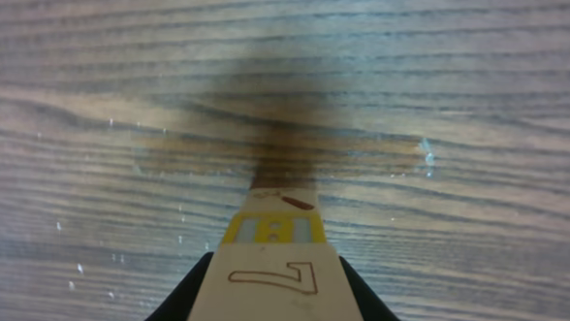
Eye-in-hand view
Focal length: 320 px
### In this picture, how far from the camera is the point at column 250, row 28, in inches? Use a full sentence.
The point at column 250, row 28 has a depth from the camera of 5.0in.

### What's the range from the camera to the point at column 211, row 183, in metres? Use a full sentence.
In camera coordinates, the point at column 211, row 183 has a depth of 0.141m.

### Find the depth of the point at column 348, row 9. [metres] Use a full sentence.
The point at column 348, row 9 lies at roughly 0.124m from the camera.

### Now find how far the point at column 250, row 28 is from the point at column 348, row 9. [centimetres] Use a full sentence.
Between the point at column 348, row 9 and the point at column 250, row 28, the distance is 4.0cm.

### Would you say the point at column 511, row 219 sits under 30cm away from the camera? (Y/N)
Y

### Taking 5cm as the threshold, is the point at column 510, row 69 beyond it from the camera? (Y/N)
Y

